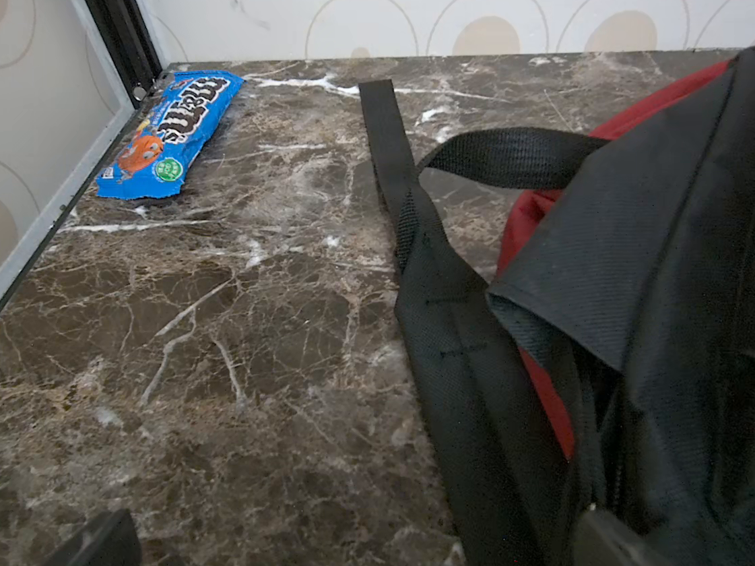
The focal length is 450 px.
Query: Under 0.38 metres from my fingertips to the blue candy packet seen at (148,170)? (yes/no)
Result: Yes.
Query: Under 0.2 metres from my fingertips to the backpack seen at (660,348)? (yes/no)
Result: Yes.
